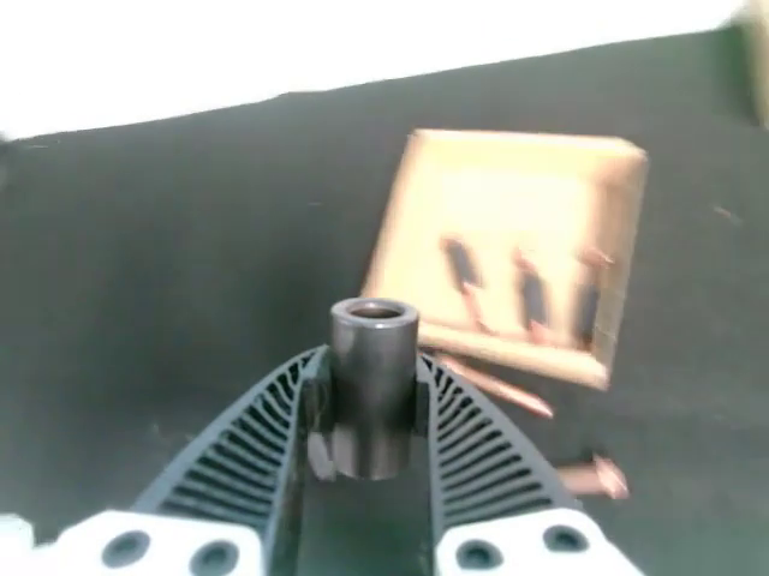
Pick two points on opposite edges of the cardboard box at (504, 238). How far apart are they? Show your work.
True span ≈ 15.8 cm
Endpoints: (481, 357), (525, 134)
Span in pixels = √((525 − 481)² + (357 − 134)²) = 227 px
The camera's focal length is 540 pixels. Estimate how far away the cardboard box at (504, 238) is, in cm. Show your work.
Depth = focal length × true span / span in pixels = 540 × 15.8 / 227 = 37.6 cm
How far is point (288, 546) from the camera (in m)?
0.088
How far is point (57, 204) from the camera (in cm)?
63.3
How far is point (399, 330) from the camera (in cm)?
12.0
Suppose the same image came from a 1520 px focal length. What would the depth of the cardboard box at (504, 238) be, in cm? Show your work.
Depth = focal length × true span / span in pixels = 1520 × 15.8 / 227 = 105.8 cm
